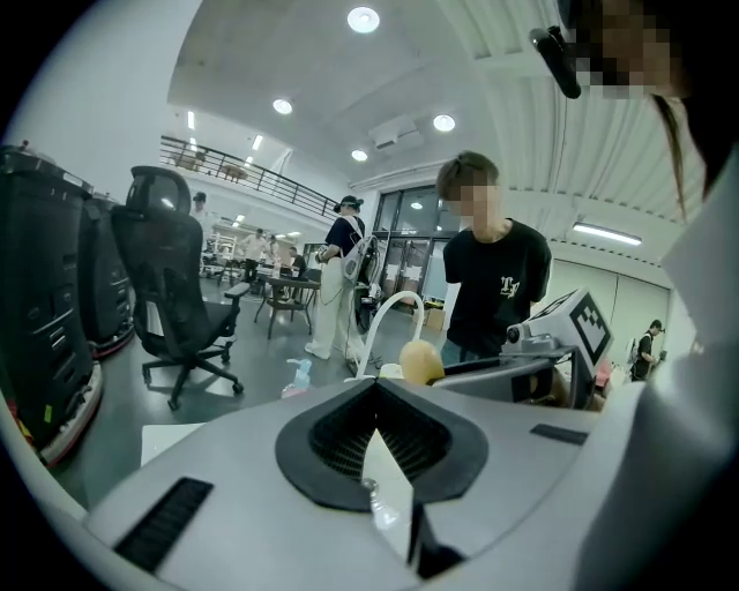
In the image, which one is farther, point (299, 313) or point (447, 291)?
point (447, 291)

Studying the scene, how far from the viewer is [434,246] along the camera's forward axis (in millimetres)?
4942

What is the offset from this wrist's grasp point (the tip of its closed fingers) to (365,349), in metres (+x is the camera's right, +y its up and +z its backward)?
(-0.024, -0.076, -0.282)

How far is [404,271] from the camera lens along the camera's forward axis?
548.6 centimetres

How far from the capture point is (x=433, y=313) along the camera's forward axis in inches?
162.96

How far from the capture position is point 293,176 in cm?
492.0

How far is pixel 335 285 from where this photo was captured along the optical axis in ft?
5.016

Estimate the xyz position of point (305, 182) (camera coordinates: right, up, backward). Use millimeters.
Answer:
(-2311, 3830, -5238)

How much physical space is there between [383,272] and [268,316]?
14.070 feet

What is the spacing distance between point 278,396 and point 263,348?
0.684 meters

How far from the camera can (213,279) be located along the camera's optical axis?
11.419 ft

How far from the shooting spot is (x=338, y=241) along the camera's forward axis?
1438mm

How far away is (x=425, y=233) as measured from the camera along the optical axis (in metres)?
5.099

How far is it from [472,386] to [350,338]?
65.65 inches

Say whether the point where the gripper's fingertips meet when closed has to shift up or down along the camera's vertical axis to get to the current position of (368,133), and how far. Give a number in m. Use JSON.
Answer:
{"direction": "up", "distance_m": 4.859}

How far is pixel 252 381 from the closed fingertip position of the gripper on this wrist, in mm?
1331

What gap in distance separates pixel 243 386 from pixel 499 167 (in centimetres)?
297.7

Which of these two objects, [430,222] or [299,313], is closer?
[299,313]

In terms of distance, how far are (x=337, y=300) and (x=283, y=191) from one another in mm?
5449

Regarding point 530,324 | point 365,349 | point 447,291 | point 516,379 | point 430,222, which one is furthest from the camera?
point 430,222

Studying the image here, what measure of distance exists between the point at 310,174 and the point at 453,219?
4.990m

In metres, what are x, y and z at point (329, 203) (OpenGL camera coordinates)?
(-1.590, 3.355, -6.004)

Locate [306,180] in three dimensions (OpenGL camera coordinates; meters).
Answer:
(-2.275, 3.916, -5.228)

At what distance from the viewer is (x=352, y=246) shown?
148.7cm

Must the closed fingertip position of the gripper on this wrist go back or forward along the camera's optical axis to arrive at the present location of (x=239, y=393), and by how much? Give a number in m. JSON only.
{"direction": "forward", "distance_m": 0.729}

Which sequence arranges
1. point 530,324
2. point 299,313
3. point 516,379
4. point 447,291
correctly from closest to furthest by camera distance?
point 516,379 < point 530,324 < point 299,313 < point 447,291

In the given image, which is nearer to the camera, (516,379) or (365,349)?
(516,379)
